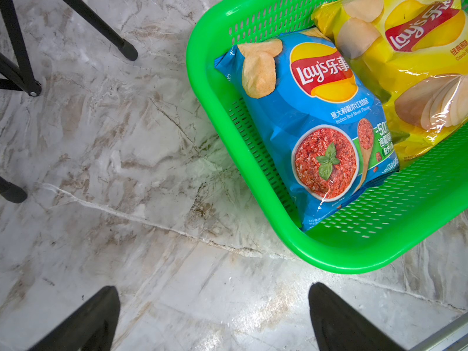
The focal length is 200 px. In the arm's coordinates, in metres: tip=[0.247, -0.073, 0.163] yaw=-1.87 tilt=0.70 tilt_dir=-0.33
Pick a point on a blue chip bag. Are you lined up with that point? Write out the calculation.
Blue chip bag: at (318, 117)
Spot straight below the gripper: (211, 255)
Error right in the image ≈ 0.104 m
Error up in the image ≈ 0.126 m
Image right, in the arm's axes = (cos(yaw), sin(yaw)) = (cos(-1.87), sin(-1.87)) = (-0.295, -0.956)
Image up, in the arm's axes = (-sin(yaw), cos(yaw)) = (0.956, -0.295)
Move = error right × image right + error up × image up = 0.104 × (-0.295, -0.956) + 0.126 × (0.956, -0.295) = (0.090, -0.137) m
New position = tip + move = (0.247, -0.073) + (0.090, -0.137) = (0.337, -0.210) m
Length of the move = √(0.090² + (-0.137)²) = 0.164 m
Lined up (within 0.02 m)? 0.164 ≥ 0.02, so no
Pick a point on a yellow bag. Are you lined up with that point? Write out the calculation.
Yellow bag: at (420, 53)
Spot straight below the gripper: (211, 255)
Error right in the image ≈ 0.212 m
Error up in the image ≈ 0.189 m
Image right, in the arm's axes = (cos(yaw), sin(yaw)) = (cos(-1.87), sin(-1.87)) = (-0.295, -0.956)
Image up, in the arm's axes = (-sin(yaw), cos(yaw)) = (0.956, -0.295)
Move = error right × image right + error up × image up = 0.212 × (-0.295, -0.956) + 0.189 × (0.956, -0.295) = (0.118, -0.258) m
New position = tip + move = (0.247, -0.073) + (0.118, -0.258) = (0.365, -0.331) m
Length of the move = √(0.118² + (-0.258)²) = 0.284 m
Lined up (within 0.02 m)? 0.284 ≥ 0.02, so no
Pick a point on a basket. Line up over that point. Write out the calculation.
Basket: at (357, 240)
Spot straight below the gripper: (211, 255)
Error right in the image ≈ 0.129 m
Error up in the image ≈ 0.018 m
Image right, in the arm's axes = (cos(yaw), sin(yaw)) = (cos(-1.87), sin(-1.87)) = (-0.295, -0.956)
Image up, in the arm's axes = (-sin(yaw), cos(yaw)) = (0.956, -0.295)
Move = error right × image right + error up × image up = 0.129 × (-0.295, -0.956) + 0.018 × (0.956, -0.295) = (-0.021, -0.129) m
New position = tip + move = (0.247, -0.073) + (-0.021, -0.129) = (0.226, -0.202) m
Length of the move = √((-0.021)² + (-0.129)²) = 0.131 m
Lined up before moving (within 0.02 m)? 0.131 ≥ 0.02, so no
